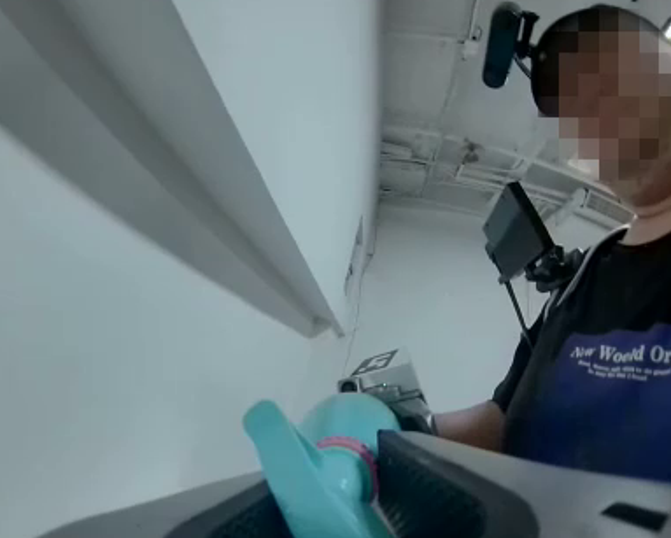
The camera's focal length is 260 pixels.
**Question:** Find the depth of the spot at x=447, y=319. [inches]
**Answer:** About 91.0in.

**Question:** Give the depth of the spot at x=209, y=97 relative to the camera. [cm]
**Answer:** 28.6cm or so.

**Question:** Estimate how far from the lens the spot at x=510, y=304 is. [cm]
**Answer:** 232.6cm or so.

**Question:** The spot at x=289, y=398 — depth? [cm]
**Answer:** Estimated at 142.9cm.

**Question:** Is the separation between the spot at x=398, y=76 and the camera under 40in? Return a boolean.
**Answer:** False

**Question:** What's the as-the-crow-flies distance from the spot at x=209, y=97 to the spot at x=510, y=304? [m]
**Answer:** Roughly 2.828m.

